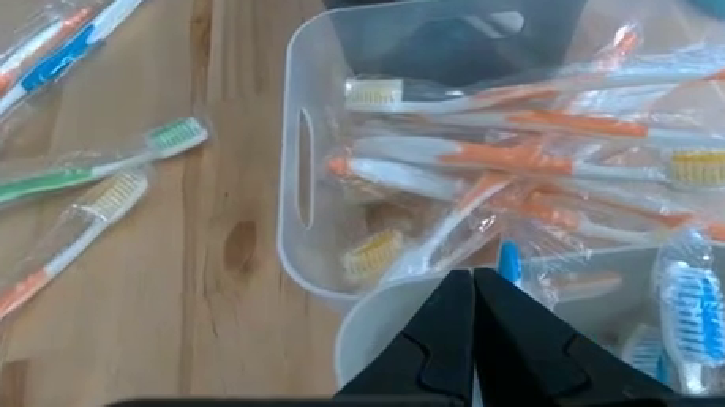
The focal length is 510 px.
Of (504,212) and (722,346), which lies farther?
(504,212)

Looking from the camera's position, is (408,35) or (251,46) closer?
(408,35)

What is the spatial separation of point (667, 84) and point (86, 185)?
0.30 metres

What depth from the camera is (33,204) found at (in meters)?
0.30

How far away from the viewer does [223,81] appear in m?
0.34

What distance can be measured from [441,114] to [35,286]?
0.22 meters

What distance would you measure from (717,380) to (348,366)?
0.11m

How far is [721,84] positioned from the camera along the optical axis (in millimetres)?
179

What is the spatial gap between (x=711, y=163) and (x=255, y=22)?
0.30m

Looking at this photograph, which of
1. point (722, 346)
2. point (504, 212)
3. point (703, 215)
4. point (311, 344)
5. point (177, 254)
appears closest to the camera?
point (722, 346)

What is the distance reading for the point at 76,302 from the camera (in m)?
0.27

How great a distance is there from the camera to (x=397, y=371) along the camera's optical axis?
62 millimetres

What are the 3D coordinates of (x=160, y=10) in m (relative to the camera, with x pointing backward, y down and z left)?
(-0.388, -0.140, 0.145)

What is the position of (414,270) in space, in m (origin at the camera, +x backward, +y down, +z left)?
(-0.203, 0.027, -0.021)

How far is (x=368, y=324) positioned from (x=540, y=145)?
0.347ft

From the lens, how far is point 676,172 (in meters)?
0.16

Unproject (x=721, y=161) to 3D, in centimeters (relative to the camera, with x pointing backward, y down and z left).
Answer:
(-15.3, -1.4, -11.8)

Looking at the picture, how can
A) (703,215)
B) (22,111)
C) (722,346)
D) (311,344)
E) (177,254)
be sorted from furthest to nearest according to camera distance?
(22,111) > (177,254) > (311,344) > (703,215) > (722,346)

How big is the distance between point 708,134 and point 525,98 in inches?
2.96

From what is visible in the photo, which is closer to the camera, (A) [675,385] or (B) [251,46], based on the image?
(A) [675,385]

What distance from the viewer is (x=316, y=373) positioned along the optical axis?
0.23 meters

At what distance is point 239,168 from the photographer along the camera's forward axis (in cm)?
29.8

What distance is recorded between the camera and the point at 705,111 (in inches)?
6.88
